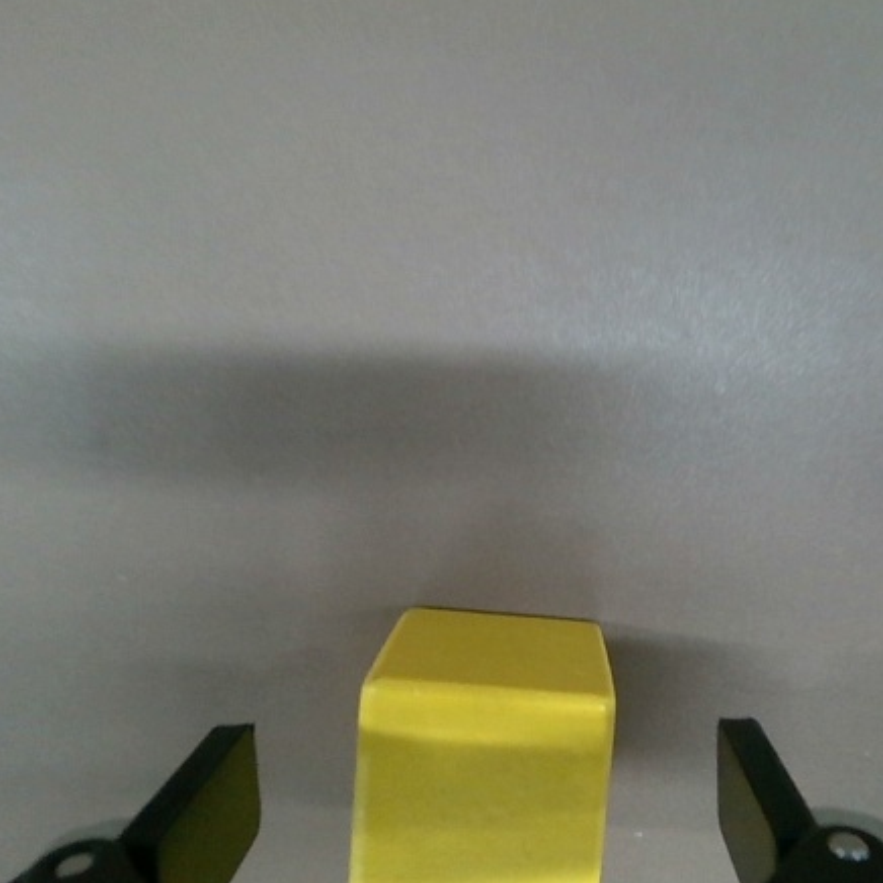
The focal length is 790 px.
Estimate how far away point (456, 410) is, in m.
0.187
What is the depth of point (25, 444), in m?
0.190
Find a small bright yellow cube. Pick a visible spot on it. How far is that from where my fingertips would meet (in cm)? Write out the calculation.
Where the fingertips would meet: pixel (488, 736), depth ≈ 16.4 cm
Small bright yellow cube: pixel (487, 709), depth ≈ 15.2 cm
Forward = object depth - fingertip depth = 15.2 - 16.4 = -1.2 cm
Right of the fingertips ≈ 0.1 cm
Down from the fingertips ≈ -0.9 cm
Distance = sqrt(forward^2 + right^2 + down^2) = sqrt((-1.2)^2 + 0.1^2 + (-0.9)^2) = 1.5 cm
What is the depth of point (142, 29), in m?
0.179
